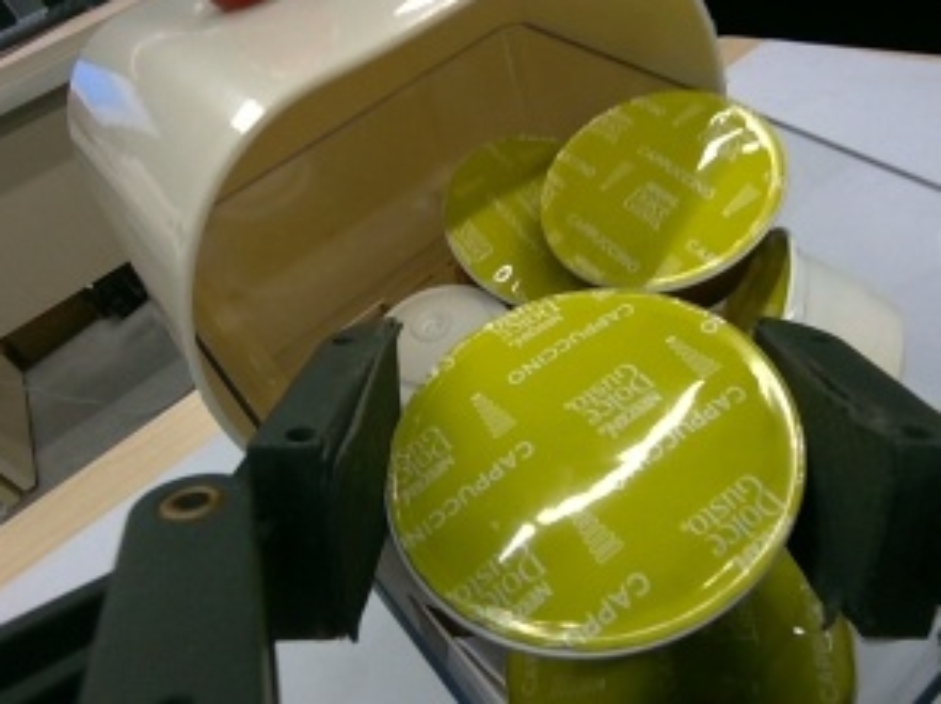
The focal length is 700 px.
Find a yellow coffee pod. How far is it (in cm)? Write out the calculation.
Pixel: (600, 456)
Edge pixels: (388, 473), (801, 473)
Size in the image = 801 - 388 = 413 px
True size ≈ 4.7 cm
Distance = focal length · true size / size in the image = 700 · 4.7 / 413 = 8.0 cm
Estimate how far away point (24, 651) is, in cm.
6.2
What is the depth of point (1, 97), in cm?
123.8
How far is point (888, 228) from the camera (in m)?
0.347
